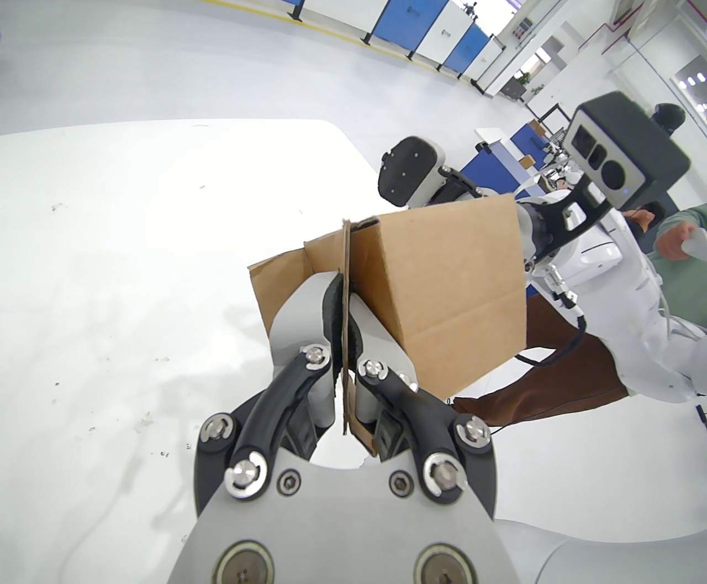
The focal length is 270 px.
Along the camera's viewing axis, the spot at [472, 151] is 11.5 ft out.
The depth of the spot at [193, 450] minus the depth of the spot at [465, 343] comes out to 0.4 ft.
Looking through the camera, the spot at [507, 44] is about 15.2 ft away.
The depth of the spot at [595, 538] is 5.0 ft.
The distance from the camera to the spot at [343, 356] is 0.4 ft.
